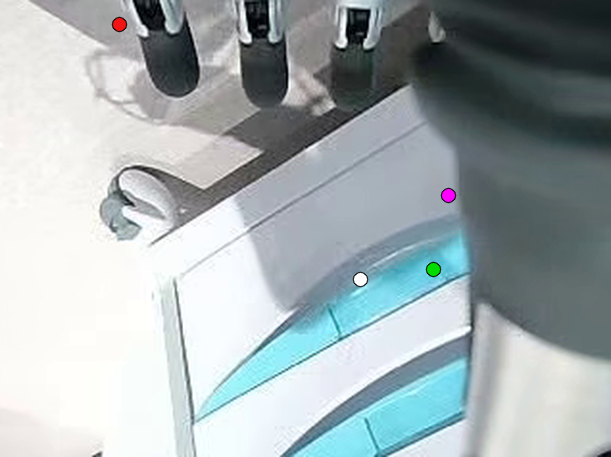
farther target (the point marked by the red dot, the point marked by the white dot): The point marked by the red dot
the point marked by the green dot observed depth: 0.516 m
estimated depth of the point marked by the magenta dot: 0.559 m
